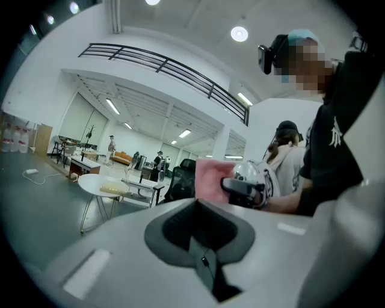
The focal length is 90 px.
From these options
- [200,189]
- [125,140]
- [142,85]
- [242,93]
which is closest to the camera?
[200,189]

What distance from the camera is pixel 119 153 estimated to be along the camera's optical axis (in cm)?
560.9

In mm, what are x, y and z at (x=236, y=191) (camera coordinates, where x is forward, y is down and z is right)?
(167, 77, 84)

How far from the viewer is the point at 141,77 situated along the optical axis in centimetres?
148.1

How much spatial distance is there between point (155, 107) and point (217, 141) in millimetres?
2444

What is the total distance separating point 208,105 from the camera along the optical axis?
7.013ft

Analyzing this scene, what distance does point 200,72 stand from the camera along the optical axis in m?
2.519

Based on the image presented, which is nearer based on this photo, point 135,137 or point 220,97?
point 220,97

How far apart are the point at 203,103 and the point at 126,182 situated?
243.5cm

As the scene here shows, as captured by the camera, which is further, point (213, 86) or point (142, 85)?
point (213, 86)

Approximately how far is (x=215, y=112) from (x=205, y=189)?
7.986 feet

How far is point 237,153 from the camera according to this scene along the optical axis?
15.520ft

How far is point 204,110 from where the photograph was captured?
2.095 meters

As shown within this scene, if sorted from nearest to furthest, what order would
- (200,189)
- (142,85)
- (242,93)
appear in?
(200,189) < (142,85) < (242,93)

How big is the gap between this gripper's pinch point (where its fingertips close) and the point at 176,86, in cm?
237.7

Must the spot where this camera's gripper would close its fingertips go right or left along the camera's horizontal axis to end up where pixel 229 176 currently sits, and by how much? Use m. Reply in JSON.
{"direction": "right", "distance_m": 0.064}

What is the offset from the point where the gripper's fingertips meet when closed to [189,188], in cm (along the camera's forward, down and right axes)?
(132.2, 51.2, -9.8)

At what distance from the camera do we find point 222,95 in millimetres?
2622

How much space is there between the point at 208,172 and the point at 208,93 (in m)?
2.903

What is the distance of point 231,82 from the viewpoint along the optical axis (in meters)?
3.470

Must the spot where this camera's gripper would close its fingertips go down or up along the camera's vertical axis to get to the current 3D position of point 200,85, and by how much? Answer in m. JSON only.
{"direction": "up", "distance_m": 2.070}

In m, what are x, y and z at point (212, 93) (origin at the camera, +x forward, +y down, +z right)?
(2.470, -1.856, 0.516)

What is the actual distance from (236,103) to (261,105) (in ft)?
2.888

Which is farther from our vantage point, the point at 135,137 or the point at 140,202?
the point at 135,137

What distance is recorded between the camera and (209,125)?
10.523 feet

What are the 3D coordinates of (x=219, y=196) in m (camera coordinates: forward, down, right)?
(0.164, 0.085, 0.048)

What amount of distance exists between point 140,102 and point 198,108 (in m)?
2.232
